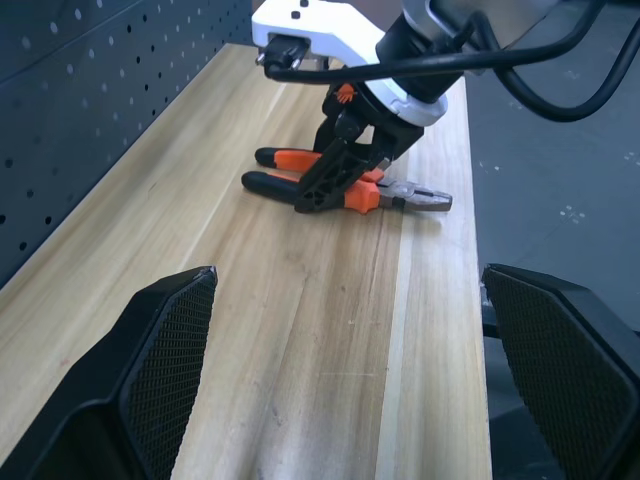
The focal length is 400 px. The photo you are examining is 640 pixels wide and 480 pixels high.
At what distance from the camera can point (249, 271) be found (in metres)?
0.250

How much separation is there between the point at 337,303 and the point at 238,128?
0.199 m

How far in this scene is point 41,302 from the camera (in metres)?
0.227

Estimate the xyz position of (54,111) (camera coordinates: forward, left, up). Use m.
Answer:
(0.246, 0.169, 0.083)

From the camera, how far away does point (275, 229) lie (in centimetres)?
27.4

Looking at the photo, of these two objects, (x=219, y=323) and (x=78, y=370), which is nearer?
(x=78, y=370)

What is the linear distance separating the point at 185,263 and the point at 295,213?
0.084 m

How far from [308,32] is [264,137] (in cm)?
15.0

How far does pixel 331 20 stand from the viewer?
207 millimetres

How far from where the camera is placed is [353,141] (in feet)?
0.802

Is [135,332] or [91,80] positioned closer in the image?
[135,332]

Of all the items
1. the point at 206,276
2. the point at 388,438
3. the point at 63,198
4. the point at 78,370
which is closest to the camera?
the point at 78,370

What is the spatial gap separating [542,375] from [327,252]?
192 millimetres

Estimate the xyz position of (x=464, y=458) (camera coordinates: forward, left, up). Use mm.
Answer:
(188, -71, -106)

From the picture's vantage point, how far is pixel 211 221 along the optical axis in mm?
275

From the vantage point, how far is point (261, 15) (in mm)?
206

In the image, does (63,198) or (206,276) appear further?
(63,198)

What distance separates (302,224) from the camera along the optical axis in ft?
0.917

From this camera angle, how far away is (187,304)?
0.082 metres

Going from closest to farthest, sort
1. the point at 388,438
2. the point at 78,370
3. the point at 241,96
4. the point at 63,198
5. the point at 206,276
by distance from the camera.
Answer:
1. the point at 78,370
2. the point at 206,276
3. the point at 388,438
4. the point at 63,198
5. the point at 241,96

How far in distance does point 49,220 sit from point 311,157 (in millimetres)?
191

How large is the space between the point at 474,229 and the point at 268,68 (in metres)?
0.186

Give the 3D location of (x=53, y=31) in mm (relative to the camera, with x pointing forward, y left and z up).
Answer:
(233, 161, 127)
